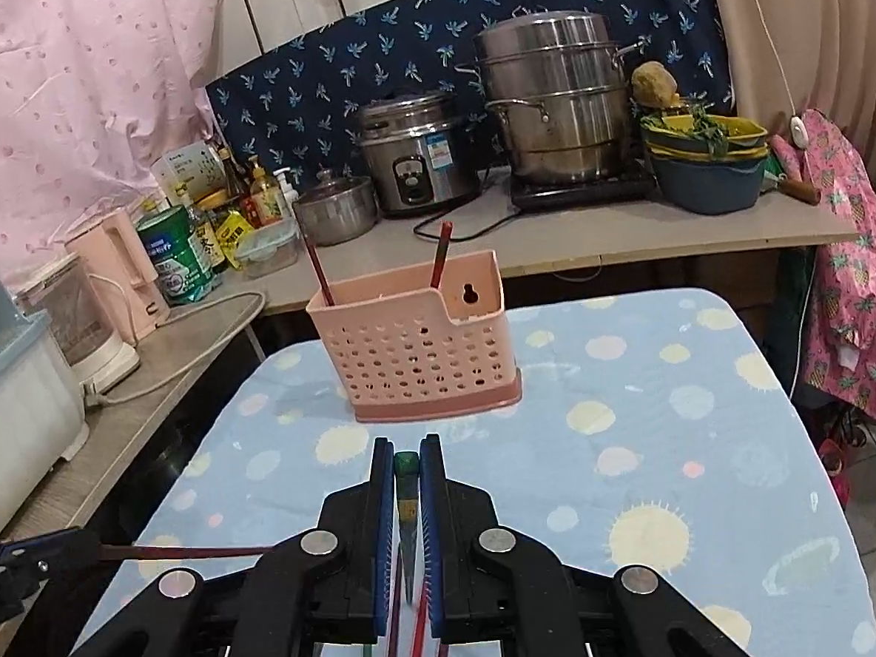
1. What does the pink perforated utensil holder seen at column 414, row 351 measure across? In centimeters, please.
Around 18.2 cm
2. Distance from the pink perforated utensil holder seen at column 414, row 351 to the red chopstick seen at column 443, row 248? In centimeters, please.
Around 11.4 cm
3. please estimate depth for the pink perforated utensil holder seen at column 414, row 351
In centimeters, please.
Around 44.3 cm
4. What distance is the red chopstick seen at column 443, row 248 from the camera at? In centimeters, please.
Around 37.3 cm
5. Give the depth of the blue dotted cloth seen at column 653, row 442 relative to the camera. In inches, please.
Around 14.0 in
